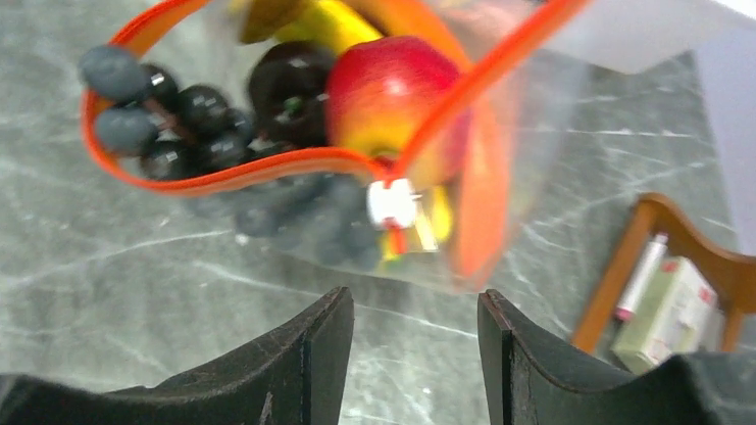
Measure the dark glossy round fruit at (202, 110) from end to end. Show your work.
Actual span ≈ 1.9 cm
Edge pixels: (200, 136), (205, 85)
Span in the image = √((205 - 200)² + (136 - 85)²) = 51 px
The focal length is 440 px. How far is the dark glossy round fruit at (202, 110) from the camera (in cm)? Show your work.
Depth = focal length · actual span / span in the image = 440 · 1.9 / 51 = 16.4 cm
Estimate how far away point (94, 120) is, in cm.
14.9
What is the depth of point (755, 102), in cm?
52.7
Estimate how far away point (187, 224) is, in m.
0.281
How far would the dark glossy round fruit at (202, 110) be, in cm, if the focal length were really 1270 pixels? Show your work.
Depth = focal length · actual span / span in the image = 1270 · 1.9 / 51 = 47.3 cm
